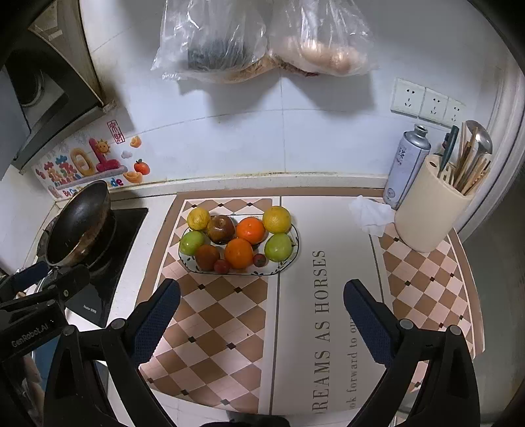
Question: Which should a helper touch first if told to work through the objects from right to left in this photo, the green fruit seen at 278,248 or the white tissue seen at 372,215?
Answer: the white tissue

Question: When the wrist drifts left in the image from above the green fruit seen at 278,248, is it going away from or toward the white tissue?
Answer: away from

